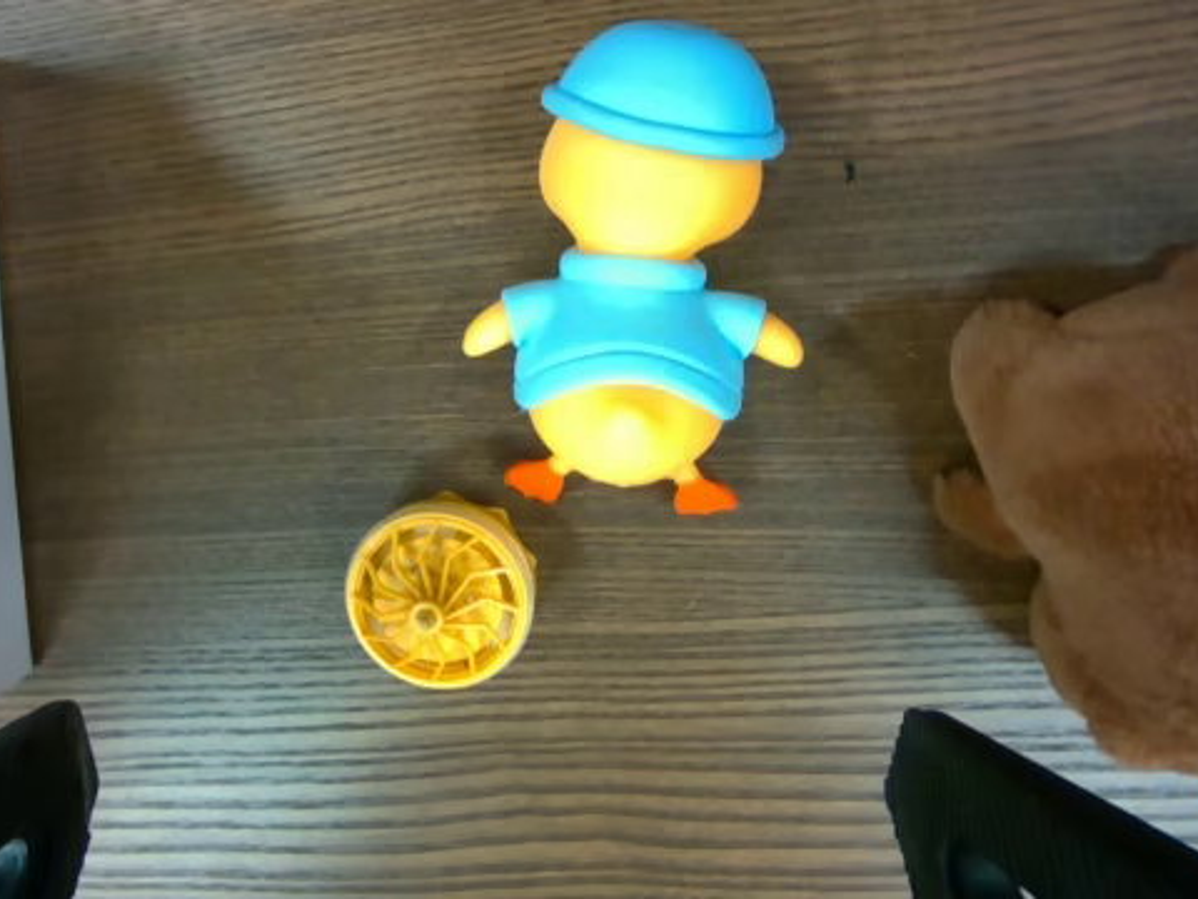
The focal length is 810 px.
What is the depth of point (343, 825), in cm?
26.1
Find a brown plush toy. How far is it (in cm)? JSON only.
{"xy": [1154, 528], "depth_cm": 15.0}
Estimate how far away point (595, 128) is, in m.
0.17
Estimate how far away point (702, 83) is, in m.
0.17
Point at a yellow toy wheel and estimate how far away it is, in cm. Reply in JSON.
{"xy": [443, 595], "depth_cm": 21.7}
